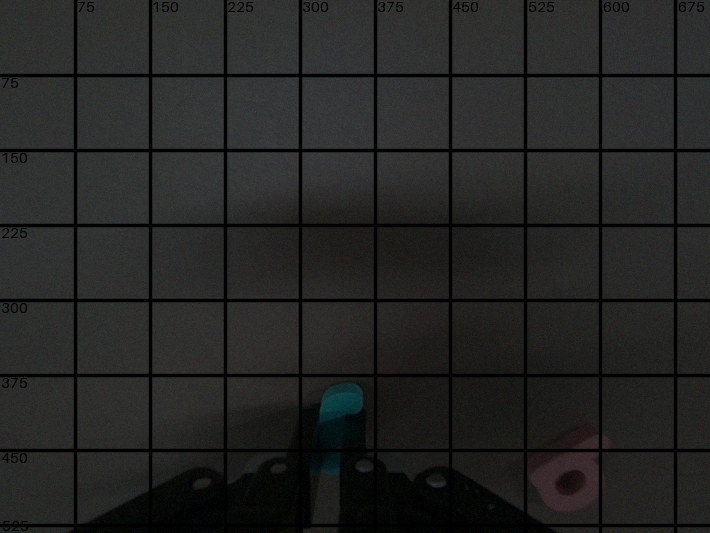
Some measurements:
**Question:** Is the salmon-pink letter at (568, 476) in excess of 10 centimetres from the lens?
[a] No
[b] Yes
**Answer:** b

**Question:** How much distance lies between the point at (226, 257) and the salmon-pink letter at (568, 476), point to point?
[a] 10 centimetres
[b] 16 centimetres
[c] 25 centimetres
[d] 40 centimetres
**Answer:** b

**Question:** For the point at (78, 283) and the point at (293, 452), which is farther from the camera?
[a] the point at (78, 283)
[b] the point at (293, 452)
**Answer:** a

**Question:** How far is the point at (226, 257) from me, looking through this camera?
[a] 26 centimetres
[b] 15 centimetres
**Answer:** b

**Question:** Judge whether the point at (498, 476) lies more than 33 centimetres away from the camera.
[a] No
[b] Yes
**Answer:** a

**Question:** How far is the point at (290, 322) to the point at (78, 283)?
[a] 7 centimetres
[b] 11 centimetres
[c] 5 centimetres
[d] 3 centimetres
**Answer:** a

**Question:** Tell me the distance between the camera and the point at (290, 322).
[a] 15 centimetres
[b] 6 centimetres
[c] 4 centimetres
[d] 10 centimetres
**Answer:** a

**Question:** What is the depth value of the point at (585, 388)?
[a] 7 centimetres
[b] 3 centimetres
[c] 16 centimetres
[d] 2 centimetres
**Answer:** c

